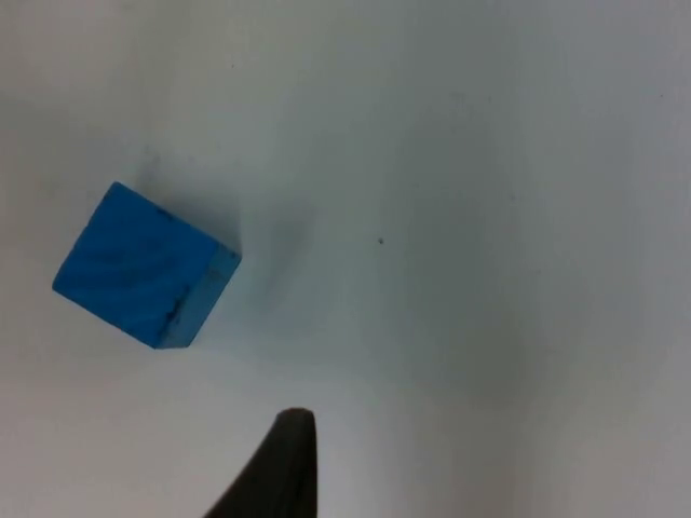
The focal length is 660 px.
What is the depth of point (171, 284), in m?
0.258
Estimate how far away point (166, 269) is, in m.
0.259
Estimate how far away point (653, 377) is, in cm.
29.8
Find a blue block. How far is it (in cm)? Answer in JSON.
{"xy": [140, 269], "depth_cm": 25.9}
